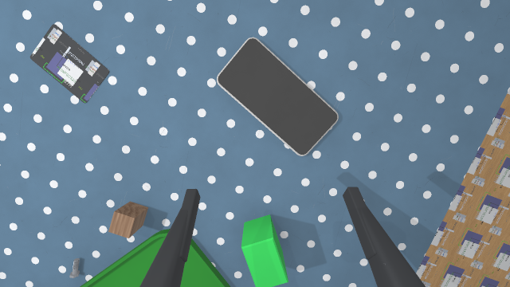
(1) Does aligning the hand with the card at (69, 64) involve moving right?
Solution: No
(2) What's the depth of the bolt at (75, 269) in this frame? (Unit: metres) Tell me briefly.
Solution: The bolt at (75, 269) sits about 0.265 m away.
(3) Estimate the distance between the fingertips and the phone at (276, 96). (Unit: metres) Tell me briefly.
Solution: About 0.142 m.
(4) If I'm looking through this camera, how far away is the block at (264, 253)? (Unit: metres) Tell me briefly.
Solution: Around 0.209 m.
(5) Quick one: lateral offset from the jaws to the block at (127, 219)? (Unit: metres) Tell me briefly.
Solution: That's 0.165 m to the left.
